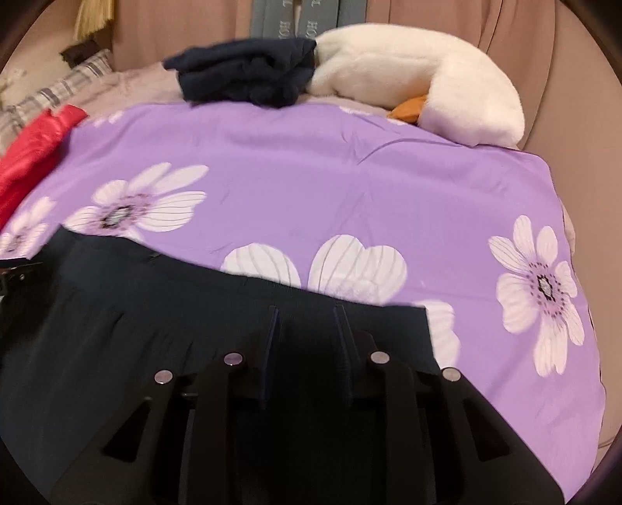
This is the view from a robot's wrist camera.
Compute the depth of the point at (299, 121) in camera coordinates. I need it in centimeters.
33.1 cm from the camera.
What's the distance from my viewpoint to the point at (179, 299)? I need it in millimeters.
Depth: 164 mm.
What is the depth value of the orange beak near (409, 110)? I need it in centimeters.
About 32.8 cm.
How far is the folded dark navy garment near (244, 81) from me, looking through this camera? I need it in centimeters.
About 30.4 cm from the camera.
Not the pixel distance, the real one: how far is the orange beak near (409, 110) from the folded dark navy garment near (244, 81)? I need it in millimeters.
Looks like 277 mm.
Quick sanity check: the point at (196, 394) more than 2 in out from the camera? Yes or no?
yes
